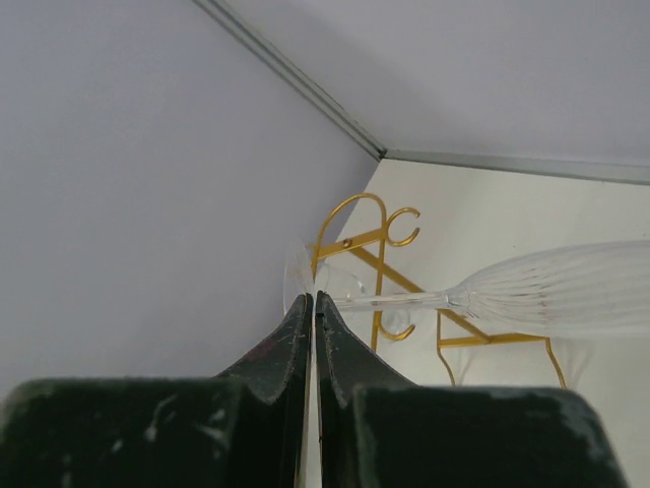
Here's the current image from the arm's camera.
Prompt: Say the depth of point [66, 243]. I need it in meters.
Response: 0.710 m

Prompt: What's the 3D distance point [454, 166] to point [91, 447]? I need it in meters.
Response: 0.812 m

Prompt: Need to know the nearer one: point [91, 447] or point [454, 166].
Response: point [91, 447]

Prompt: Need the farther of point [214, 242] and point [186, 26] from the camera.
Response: point [214, 242]

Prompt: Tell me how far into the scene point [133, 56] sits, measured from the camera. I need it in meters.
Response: 0.691 m

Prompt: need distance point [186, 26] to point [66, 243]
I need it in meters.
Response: 0.449 m

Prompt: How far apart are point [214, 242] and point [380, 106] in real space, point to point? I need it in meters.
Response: 0.443 m

